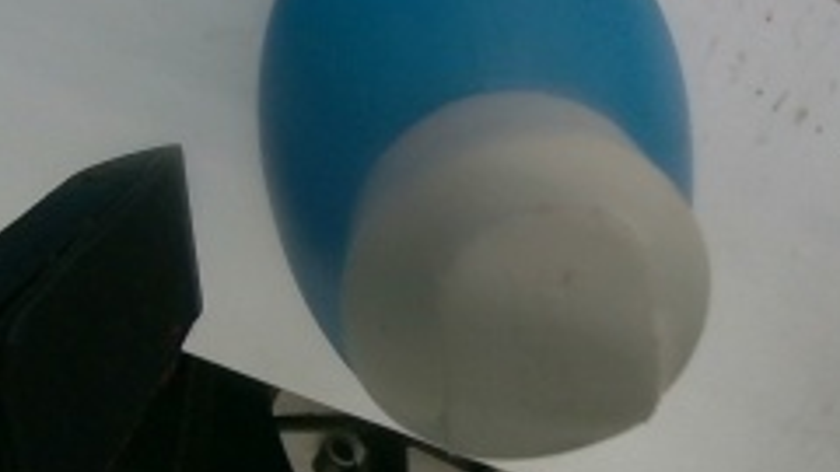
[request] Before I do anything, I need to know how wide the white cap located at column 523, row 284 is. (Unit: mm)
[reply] Probably around 30 millimetres.
